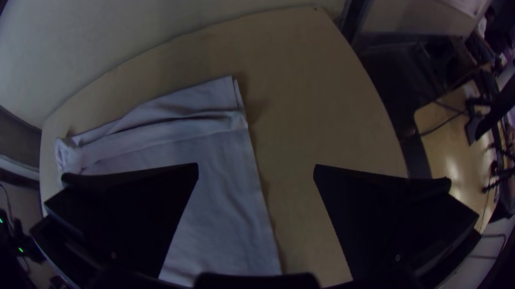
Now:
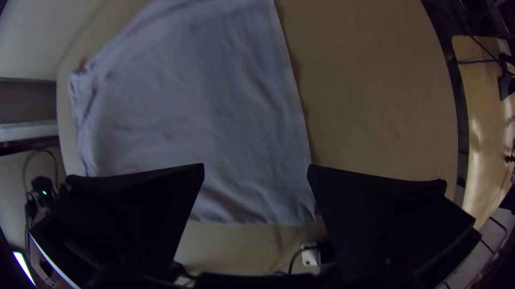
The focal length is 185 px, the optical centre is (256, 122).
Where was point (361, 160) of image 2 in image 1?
[322, 253]
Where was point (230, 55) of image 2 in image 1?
[210, 176]
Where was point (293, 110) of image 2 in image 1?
[263, 223]
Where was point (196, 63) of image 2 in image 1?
hidden
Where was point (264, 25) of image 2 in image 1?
[238, 151]
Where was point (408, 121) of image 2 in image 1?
hidden
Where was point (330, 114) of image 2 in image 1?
[293, 224]
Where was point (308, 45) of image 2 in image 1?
[275, 170]
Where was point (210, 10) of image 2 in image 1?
[192, 129]
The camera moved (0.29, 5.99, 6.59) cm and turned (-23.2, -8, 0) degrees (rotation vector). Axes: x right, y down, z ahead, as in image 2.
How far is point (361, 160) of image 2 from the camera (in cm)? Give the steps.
Match in image 1: (322, 253)
Lens distortion: too large to triangulate
Depth by eye ≈ 21.4 cm
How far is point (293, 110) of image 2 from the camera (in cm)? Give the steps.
Match in image 1: (263, 223)
Lens distortion: too large to triangulate
Depth by eye ≈ 23.0 cm
